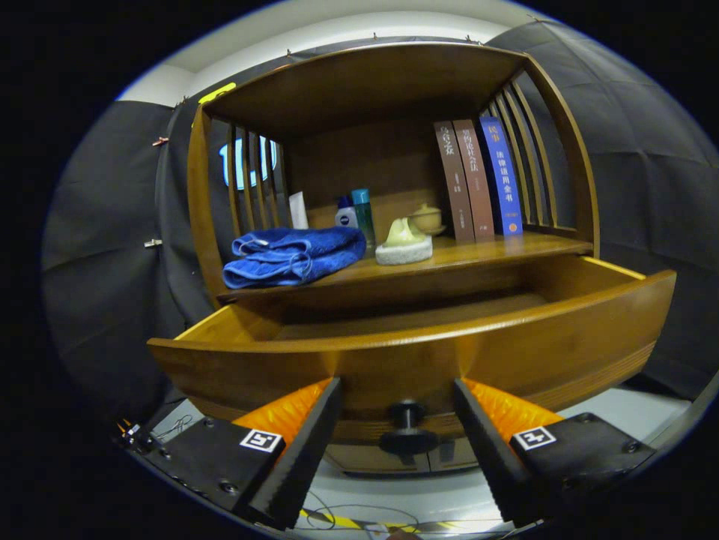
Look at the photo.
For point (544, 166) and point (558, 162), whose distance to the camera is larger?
point (558, 162)
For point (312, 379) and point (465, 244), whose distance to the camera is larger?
point (465, 244)
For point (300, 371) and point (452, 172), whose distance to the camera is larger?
point (452, 172)
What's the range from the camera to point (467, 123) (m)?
0.350
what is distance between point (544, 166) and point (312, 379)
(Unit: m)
0.439
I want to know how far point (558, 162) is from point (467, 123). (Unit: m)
0.608
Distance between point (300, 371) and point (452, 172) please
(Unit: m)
0.417
